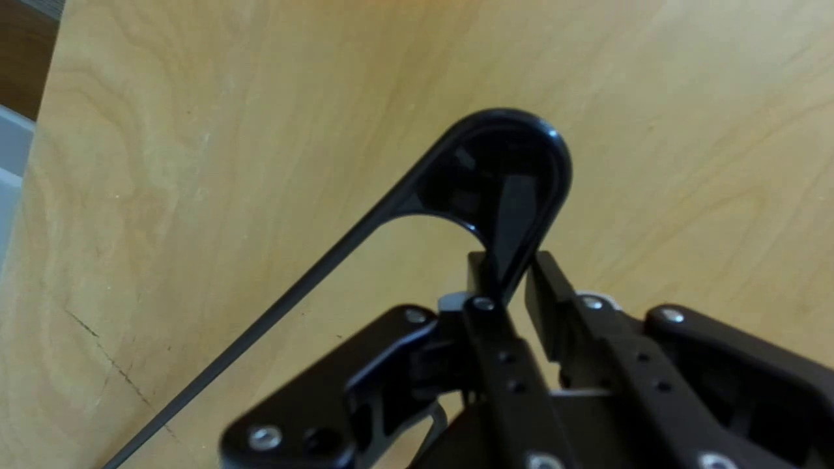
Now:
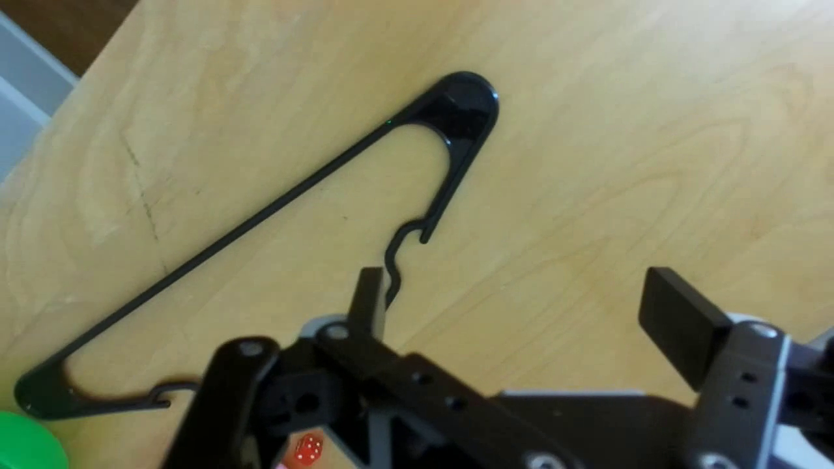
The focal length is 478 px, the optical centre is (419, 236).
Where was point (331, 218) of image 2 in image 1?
[325, 341]
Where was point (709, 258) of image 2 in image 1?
[823, 281]
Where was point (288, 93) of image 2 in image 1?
[228, 222]
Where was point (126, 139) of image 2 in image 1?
[74, 312]
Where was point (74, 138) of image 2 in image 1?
[22, 324]
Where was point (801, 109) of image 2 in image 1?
out of view
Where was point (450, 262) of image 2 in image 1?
hidden
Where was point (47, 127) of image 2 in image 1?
out of view
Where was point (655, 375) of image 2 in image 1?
hidden
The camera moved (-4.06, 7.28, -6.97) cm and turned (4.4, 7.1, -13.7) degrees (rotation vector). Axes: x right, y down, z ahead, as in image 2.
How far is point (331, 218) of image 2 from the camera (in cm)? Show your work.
Match in image 1: (325, 341)
Lens distortion: small
Without the rotation = (325, 341) rotated by (-4.4, -7.1, 13.7) degrees = (231, 350)
Parallax in y = 350 − 218 = 132 px
Pixels from centre = 350 − 236 = 114 px
Depth = (focal length × move down − pixels from centre × move ahead) / parallax = (478 × 7.28 − 114 × (-6.97)) / 132 = (3479.84 − (-794.58)) / 132 = 4274.42 / 132 = 32.4 cm
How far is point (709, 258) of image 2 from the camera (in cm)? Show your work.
Match in image 1: (823, 281)
Lens distortion: small
Without the rotation = (823, 281) rotated by (-4.4, -7.1, 13.7) degrees = (713, 394)
Parallax in y = 394 − 258 = 136 px
Pixels from centre = 394 − 236 = 158 px
Depth = (focal length × move down − pixels from centre × move ahead) / parallax = (478 × 7.28 − 158 × (-6.97)) / 136 = (3479.84 − (-1101.26)) / 136 = 4581.1 / 136 = 33.7 cm
